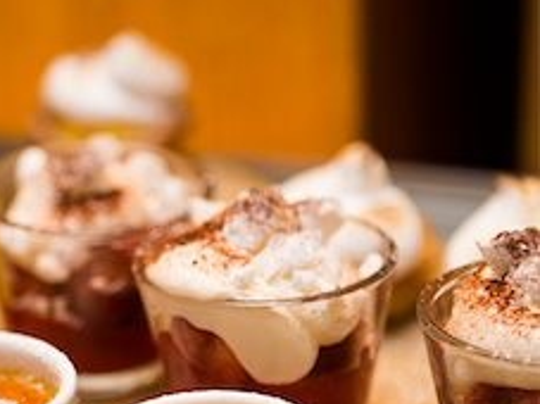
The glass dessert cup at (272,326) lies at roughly 0.730 metres from the camera.
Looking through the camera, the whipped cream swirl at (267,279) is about 0.738 metres away.
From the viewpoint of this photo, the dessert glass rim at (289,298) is 0.729 metres away.
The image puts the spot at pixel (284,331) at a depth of 0.731 metres.
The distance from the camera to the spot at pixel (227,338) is 0.738 metres.
